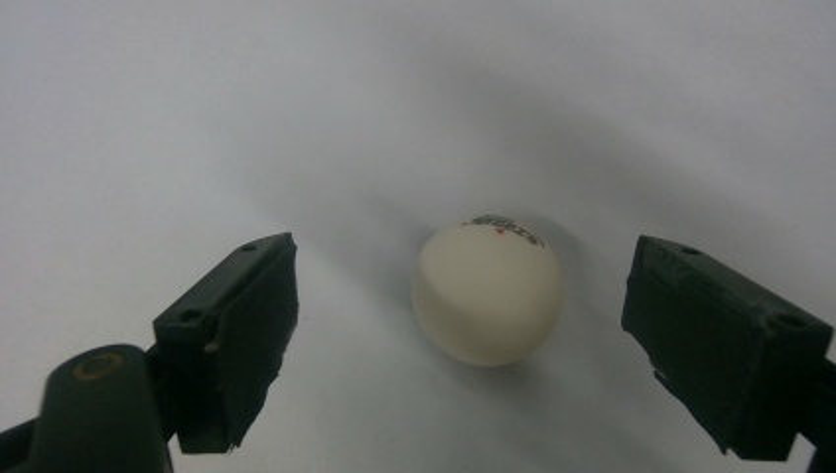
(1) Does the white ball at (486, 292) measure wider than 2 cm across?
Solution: Yes.
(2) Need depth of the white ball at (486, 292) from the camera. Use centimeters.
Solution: Roughly 9.9 cm.
